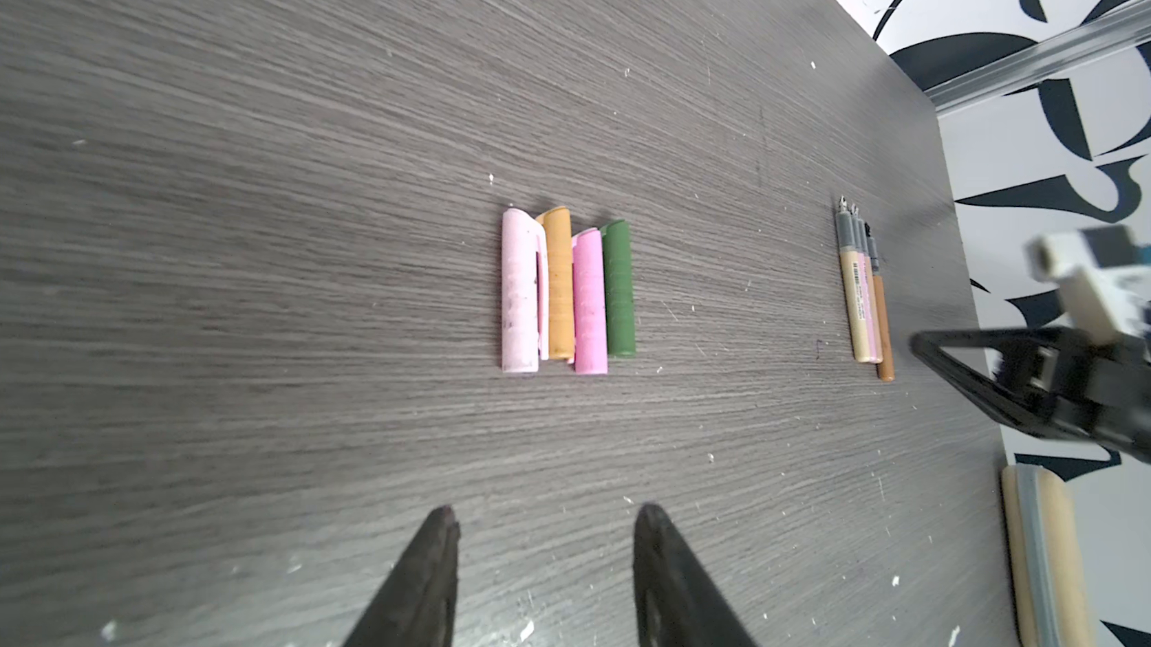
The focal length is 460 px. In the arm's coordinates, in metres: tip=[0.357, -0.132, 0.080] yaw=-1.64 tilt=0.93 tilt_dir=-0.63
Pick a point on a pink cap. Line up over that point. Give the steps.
Pink cap: pixel (588, 251)
Going straight down, the gripper lands at: (413, 494)
Gap right in the picture ≈ 0.064 m
Gap up in the picture ≈ 0.086 m
Picture right, in the arm's axes = (cos(yaw), sin(yaw)) = (cos(-1.64), sin(-1.64)) = (-0.069, -0.998)
Picture up, in the arm's axes = (-sin(yaw), cos(yaw)) = (0.998, -0.069)
Move = gap right · picture right + gap up · picture up = 0.064 · (-0.069, -0.998) + 0.086 · (0.998, -0.069) = (0.081, -0.070) m
Target = tip + move = (0.357, -0.132) + (0.081, -0.070) = (0.438, -0.202) m
Length of the move = √(0.081² + (-0.070)²) = 0.107 m
Lined up to begin with (within 0.02 m)? 0.107 ≥ 0.02, so no
